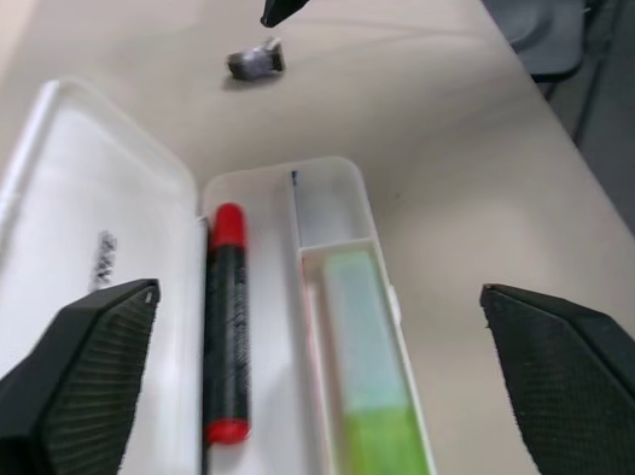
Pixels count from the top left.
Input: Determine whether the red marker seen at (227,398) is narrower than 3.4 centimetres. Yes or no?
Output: yes
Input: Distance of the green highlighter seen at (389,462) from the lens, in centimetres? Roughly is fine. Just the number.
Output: 18
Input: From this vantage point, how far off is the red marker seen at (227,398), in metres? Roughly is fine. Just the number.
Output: 0.20
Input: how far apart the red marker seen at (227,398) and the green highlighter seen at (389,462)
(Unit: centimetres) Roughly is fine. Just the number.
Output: 7
